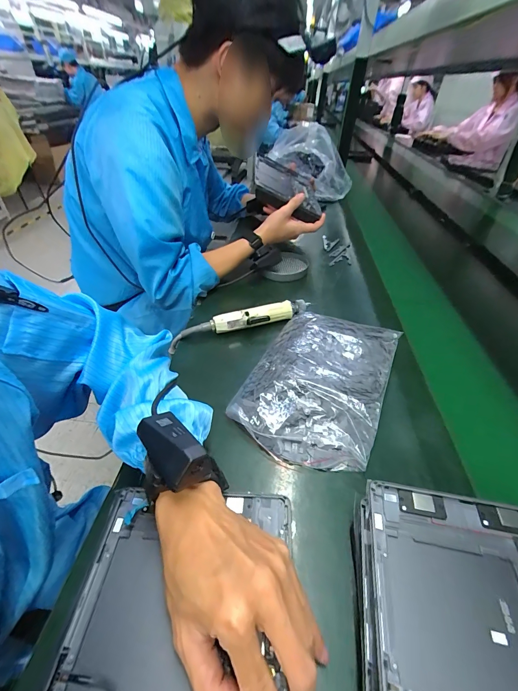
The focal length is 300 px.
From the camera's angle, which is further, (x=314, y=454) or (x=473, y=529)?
(x=314, y=454)

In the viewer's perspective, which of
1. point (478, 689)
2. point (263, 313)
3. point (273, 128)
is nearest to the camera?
point (478, 689)

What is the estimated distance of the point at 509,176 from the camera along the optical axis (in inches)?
55.03

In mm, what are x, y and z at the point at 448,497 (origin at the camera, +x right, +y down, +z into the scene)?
(167, 134, 266)

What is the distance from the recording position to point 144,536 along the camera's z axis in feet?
0.90

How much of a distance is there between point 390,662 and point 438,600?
55 millimetres

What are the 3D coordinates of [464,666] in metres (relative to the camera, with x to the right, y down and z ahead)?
(0.132, 0.207, 0.194)

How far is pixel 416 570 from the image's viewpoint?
232 millimetres

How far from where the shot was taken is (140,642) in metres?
0.23

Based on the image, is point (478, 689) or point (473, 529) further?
point (473, 529)

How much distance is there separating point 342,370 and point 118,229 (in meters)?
0.52

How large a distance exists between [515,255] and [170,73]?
1.58m

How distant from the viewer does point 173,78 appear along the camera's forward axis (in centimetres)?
56.8

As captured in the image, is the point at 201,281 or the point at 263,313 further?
the point at 201,281

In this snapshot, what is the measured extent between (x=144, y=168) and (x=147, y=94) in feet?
0.50

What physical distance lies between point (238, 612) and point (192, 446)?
0.10 m

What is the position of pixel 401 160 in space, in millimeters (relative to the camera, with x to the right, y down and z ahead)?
(1059, -1374, 2245)

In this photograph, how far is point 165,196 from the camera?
55.8cm

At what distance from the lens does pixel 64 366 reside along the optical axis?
0.29 meters

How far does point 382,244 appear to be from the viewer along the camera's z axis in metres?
1.02

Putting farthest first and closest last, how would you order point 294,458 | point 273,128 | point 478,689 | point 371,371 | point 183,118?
point 273,128
point 183,118
point 371,371
point 294,458
point 478,689

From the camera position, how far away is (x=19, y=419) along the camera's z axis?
220 mm

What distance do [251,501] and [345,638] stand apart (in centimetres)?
12.3
